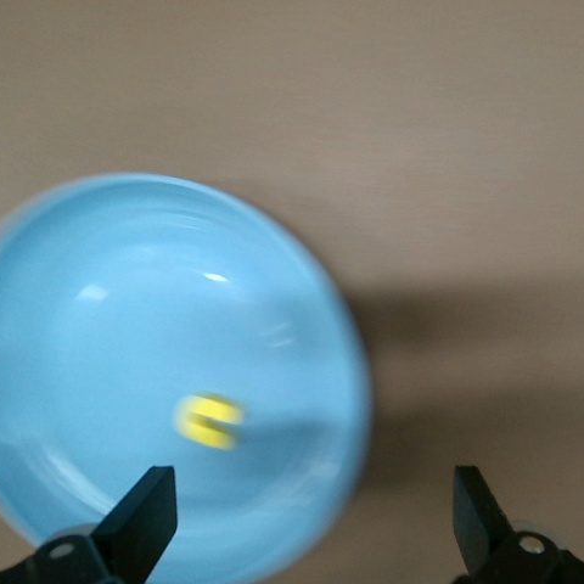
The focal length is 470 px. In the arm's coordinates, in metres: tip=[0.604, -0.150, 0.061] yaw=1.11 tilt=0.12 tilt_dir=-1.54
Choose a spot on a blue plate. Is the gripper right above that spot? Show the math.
Blue plate: pixel (132, 301)
Spot straight below the gripper: (334, 419)
Offset right in the picture ≈ -0.099 m
Offset up in the picture ≈ 0.053 m
Picture right, in the arm's axes = (cos(yaw), sin(yaw)) = (cos(1.11), sin(1.11)) = (0.445, 0.896)
Picture up, in the arm's axes = (-sin(yaw), cos(yaw)) = (-0.896, 0.445)
Move = offset right × picture right + offset up × picture up = -0.099 × (0.445, 0.896) + 0.053 × (-0.896, 0.445) = (-0.092, -0.065) m
Target = tip + move = (0.604, -0.150) + (-0.092, -0.065) = (0.512, -0.215) m
Length of the move = √((-0.092)² + (-0.065)²) = 0.113 m
Lined up (within 0.02 m)? 0.113 ≥ 0.02, so no
